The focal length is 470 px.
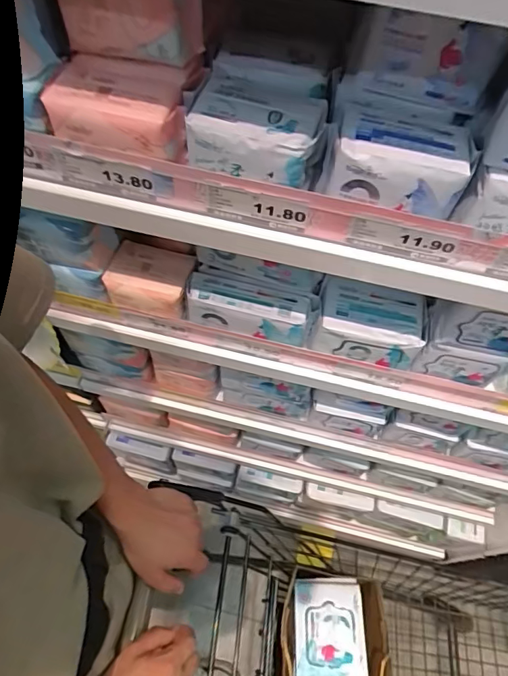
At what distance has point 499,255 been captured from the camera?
1.265ft

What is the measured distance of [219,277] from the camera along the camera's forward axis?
0.586 meters

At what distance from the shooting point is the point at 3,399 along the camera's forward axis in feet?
1.069

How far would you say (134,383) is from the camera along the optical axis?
2.724 ft

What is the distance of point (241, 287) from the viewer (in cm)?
58.2

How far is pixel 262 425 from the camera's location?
840mm

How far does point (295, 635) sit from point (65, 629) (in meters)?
0.424

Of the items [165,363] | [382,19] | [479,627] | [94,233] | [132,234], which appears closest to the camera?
[382,19]

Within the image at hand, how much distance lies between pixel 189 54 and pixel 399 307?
1.156 ft

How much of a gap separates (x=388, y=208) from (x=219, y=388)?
1.606 feet

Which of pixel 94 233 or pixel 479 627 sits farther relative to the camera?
pixel 479 627

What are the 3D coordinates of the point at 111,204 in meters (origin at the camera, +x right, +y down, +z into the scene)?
(-0.131, -0.123, 0.429)

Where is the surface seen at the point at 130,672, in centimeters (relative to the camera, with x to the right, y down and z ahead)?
(-11.8, 31.8, 44.3)

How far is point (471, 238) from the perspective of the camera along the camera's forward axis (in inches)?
14.82

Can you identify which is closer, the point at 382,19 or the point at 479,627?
the point at 382,19

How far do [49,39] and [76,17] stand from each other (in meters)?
0.027

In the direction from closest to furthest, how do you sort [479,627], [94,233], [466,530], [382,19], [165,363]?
[382,19]
[94,233]
[165,363]
[479,627]
[466,530]

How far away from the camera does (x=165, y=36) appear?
36.2 cm

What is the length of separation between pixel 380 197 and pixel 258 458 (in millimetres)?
777

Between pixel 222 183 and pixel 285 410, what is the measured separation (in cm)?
48.6

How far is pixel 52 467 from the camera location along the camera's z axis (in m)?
0.380

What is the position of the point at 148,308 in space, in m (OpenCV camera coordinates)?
(-0.135, -0.038, 0.597)
